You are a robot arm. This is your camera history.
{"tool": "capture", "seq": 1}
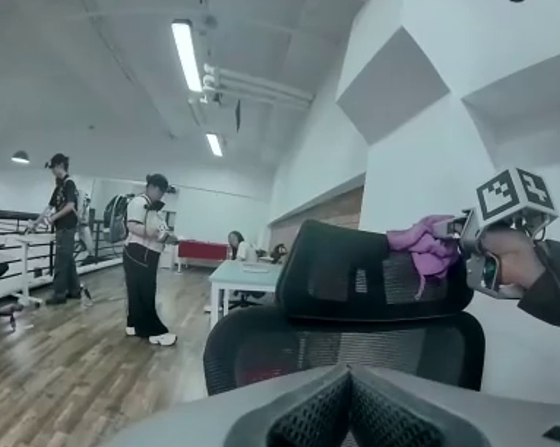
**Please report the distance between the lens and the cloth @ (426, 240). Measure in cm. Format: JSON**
{"result_cm": 32.6}

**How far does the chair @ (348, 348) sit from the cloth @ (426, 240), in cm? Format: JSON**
{"result_cm": 23.2}

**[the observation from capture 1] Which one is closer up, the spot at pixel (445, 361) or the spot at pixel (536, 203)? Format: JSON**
{"result": "spot at pixel (536, 203)"}

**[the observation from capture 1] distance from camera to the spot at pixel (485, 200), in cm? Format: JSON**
{"result_cm": 19.5}

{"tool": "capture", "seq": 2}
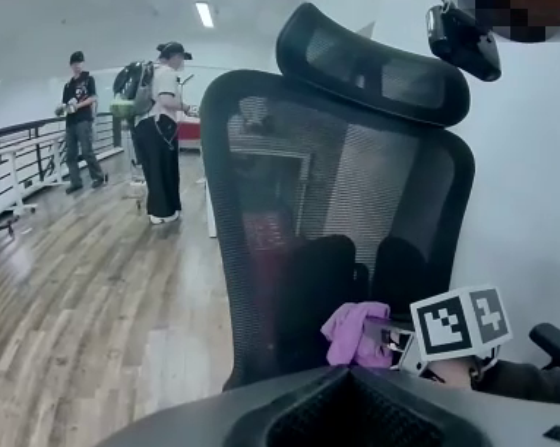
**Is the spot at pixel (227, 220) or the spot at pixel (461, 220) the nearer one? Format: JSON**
{"result": "spot at pixel (227, 220)"}

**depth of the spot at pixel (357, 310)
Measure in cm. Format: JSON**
{"result_cm": 32.0}

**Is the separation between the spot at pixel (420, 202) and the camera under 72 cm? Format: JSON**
{"result": true}

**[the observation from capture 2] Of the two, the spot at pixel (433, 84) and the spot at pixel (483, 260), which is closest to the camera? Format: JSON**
{"result": "spot at pixel (433, 84)"}

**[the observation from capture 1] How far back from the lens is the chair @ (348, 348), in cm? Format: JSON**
{"result_cm": 30.0}

